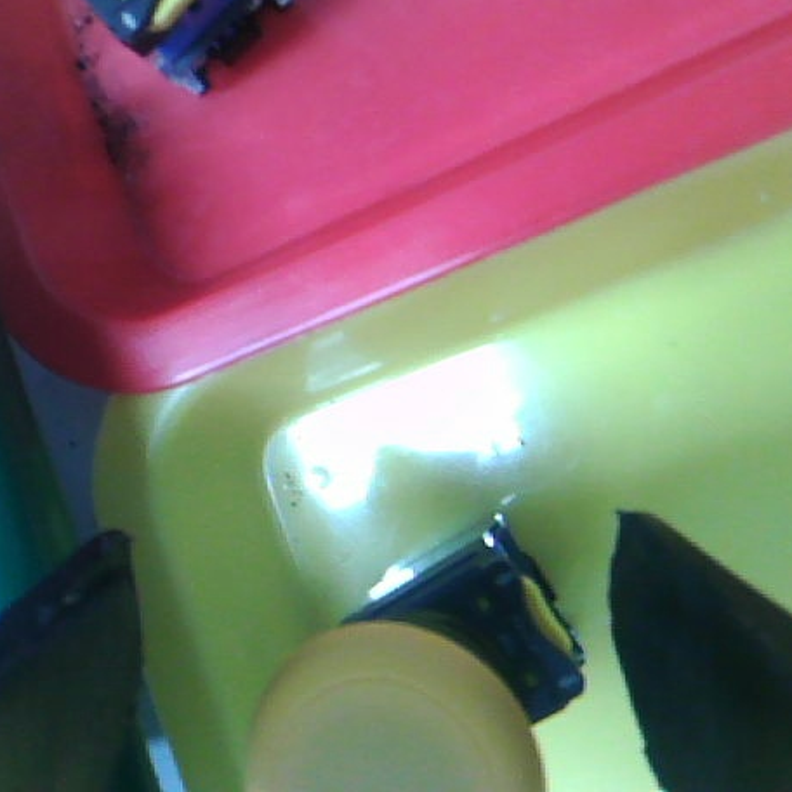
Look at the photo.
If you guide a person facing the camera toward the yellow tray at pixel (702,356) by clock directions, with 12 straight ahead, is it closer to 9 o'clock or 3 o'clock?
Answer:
9 o'clock
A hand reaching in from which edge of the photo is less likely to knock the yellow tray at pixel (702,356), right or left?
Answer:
left
